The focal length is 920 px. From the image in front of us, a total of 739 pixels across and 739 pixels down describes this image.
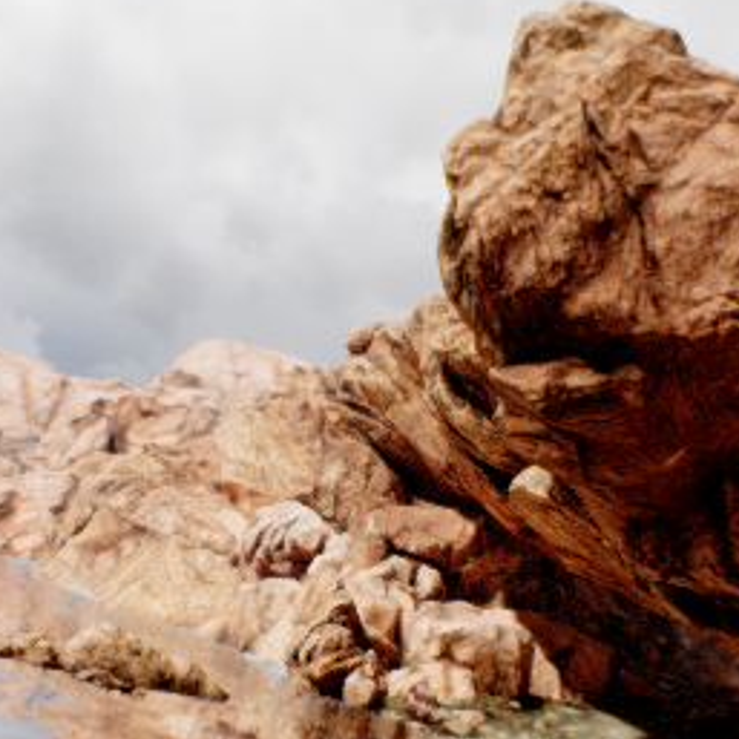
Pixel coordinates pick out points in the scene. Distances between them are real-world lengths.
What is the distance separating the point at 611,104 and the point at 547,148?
2917 millimetres

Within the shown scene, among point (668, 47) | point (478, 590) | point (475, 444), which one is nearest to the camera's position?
point (668, 47)

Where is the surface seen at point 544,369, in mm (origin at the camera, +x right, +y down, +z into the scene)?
(7451, 301, 40929)

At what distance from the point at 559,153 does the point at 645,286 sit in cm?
708

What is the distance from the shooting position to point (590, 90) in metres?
40.3

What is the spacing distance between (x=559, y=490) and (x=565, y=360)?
17740 mm

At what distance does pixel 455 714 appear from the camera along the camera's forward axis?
60.5m

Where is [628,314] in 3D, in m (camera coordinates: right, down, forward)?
(10.12, -1.84, 38.15)

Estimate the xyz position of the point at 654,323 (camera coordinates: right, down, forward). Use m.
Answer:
(10.94, -1.47, 37.45)

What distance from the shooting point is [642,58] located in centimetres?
4051

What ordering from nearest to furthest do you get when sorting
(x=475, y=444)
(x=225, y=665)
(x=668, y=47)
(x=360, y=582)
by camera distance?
1. (x=668, y=47)
2. (x=225, y=665)
3. (x=475, y=444)
4. (x=360, y=582)

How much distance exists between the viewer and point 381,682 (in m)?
62.6

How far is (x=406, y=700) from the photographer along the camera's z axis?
60.3 metres

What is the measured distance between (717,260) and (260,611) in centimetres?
4876

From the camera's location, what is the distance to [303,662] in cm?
6147

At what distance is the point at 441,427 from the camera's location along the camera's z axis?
72060 millimetres

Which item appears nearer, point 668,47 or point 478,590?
point 668,47

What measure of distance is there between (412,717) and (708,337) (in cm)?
3507

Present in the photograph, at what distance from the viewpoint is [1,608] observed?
58.3m

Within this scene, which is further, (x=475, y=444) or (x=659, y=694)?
(x=659, y=694)

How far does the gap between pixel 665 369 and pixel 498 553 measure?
4363cm

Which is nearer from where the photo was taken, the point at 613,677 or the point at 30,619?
the point at 30,619

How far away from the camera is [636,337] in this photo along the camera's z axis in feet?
126
